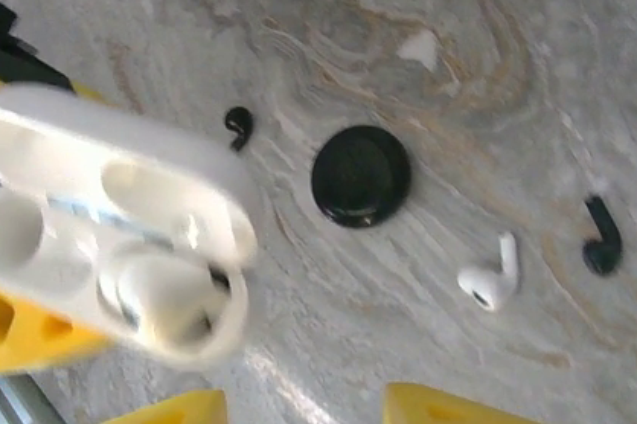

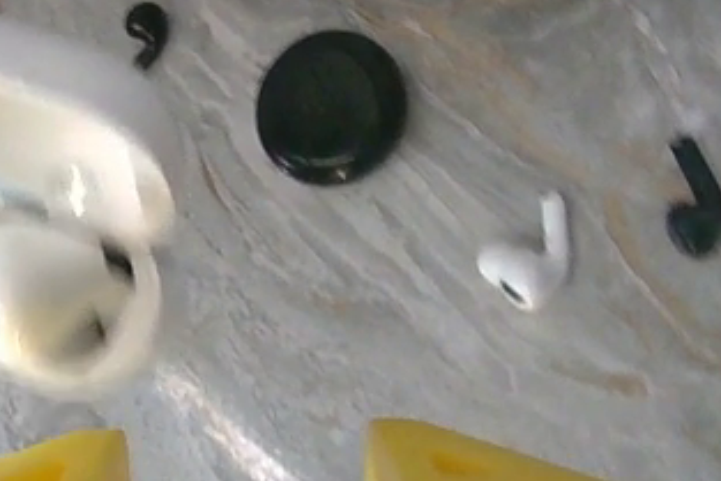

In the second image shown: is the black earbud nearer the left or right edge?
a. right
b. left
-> a
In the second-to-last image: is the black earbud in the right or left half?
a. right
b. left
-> a
